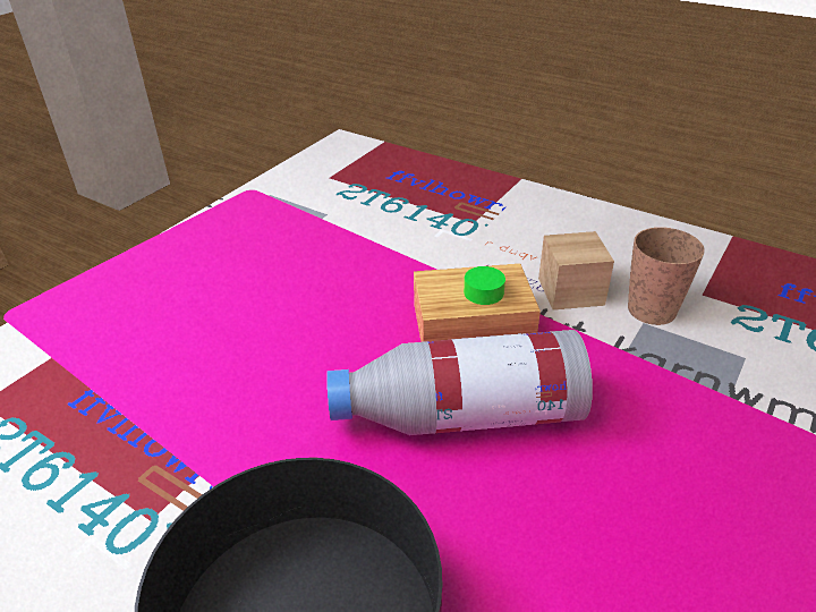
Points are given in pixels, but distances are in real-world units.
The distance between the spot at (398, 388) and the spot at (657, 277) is 20.7 cm.
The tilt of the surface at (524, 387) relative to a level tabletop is 54 degrees.
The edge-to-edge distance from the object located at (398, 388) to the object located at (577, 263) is 7.2 cm.
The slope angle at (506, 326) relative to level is 90 degrees.
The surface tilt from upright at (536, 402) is 14 degrees.
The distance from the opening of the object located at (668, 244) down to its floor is 5.5 cm.
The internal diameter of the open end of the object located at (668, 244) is 4.5 cm.
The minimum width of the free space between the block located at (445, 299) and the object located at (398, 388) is 3.2 cm.
